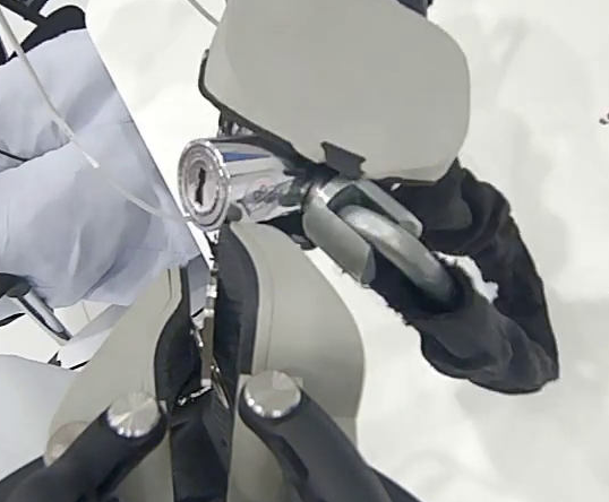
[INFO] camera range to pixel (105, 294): 71.1 centimetres
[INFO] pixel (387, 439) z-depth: 39.1 centimetres
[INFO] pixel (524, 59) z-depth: 38.9 centimetres
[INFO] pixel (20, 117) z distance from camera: 68.7 centimetres
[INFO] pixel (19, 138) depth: 69.5 centimetres
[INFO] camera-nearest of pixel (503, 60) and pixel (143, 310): pixel (143, 310)
